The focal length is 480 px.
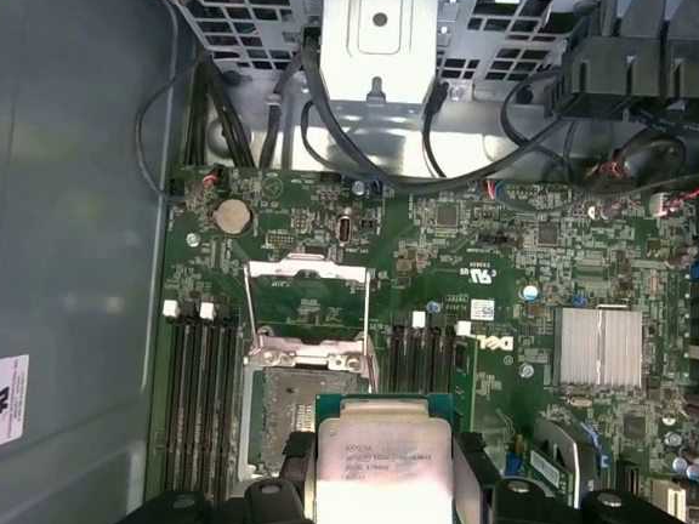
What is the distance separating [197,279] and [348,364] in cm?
10.0

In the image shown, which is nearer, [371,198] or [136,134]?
[136,134]

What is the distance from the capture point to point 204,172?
284 mm

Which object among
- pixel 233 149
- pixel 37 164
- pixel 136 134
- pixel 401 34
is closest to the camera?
pixel 37 164

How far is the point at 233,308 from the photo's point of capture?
0.275 metres

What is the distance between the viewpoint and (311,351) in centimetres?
26.3

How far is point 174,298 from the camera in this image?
279mm

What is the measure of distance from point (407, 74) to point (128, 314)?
0.180 metres

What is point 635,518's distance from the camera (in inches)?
3.84

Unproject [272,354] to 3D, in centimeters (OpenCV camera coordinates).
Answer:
(-4.3, 5.1, 26.7)

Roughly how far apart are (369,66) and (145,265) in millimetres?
159

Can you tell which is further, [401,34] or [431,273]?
[431,273]

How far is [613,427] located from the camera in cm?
26.4

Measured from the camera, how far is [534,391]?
26.7 cm

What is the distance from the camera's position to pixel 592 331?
25.8 centimetres

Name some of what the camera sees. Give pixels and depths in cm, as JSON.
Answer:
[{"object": "finned heatsink", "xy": [601, 347], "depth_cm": 25.7}, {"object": "cpu cover", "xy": [308, 294], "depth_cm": 27.6}]

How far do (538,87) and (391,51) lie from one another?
0.135m

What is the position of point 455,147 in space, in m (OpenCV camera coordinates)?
(0.065, -0.070, 0.292)
